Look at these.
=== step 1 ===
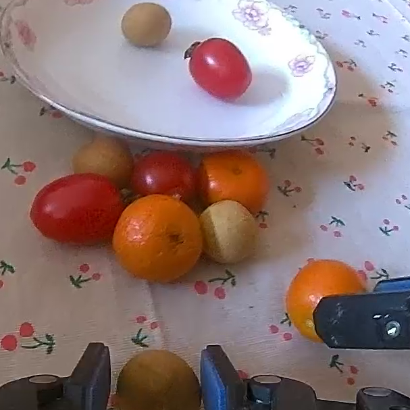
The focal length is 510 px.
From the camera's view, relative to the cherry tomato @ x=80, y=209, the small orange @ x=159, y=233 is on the right.
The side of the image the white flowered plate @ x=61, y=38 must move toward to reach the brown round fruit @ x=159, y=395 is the right.
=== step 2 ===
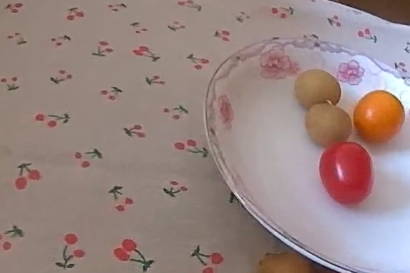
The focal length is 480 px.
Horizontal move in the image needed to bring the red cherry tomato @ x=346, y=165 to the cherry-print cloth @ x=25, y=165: left.
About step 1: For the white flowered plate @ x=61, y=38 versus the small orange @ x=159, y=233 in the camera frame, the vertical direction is up.
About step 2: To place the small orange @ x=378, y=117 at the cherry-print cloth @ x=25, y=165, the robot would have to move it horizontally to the left in the image.
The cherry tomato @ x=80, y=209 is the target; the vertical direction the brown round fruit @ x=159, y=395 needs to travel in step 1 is up.
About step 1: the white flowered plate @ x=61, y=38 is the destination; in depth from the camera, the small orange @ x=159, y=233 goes farther
